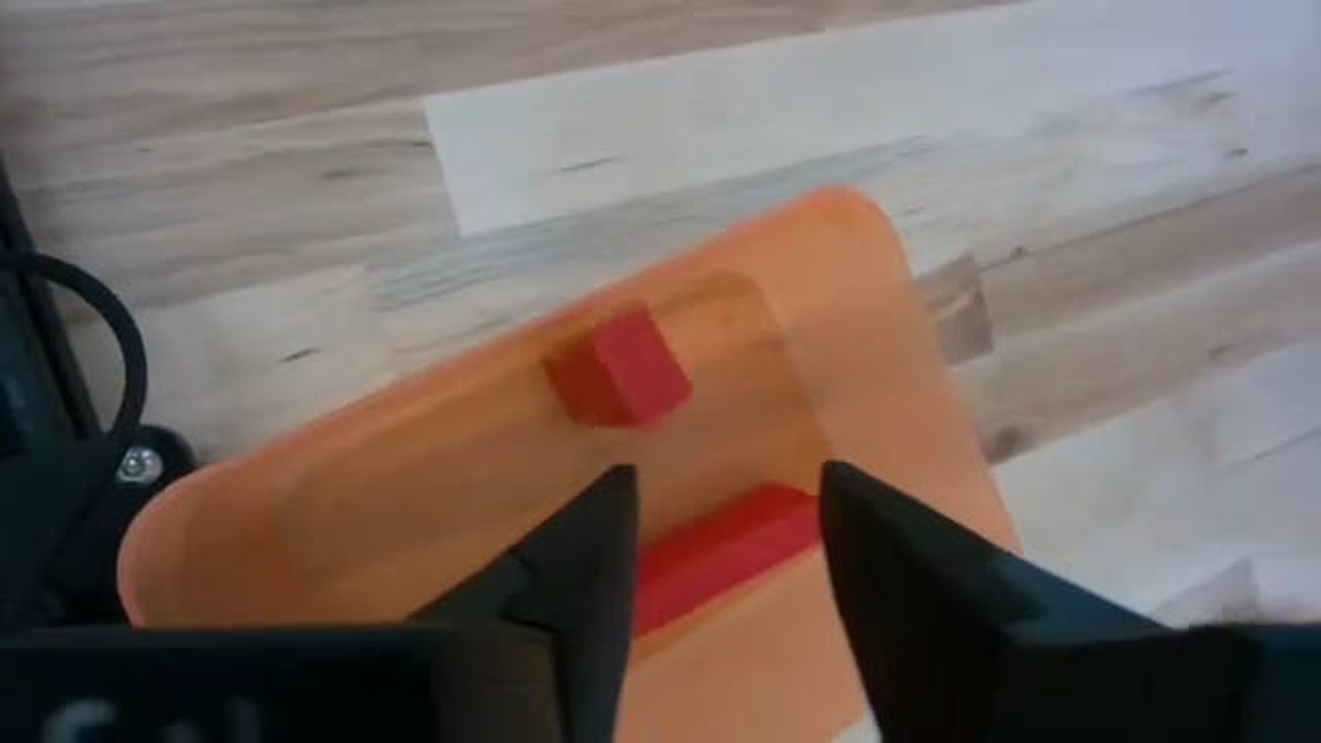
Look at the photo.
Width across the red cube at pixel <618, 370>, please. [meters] 0.030 m
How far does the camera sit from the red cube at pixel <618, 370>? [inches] 7.0 in
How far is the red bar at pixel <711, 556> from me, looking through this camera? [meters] 0.201 m
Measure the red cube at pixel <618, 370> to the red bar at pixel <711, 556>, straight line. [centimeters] 6.5 cm
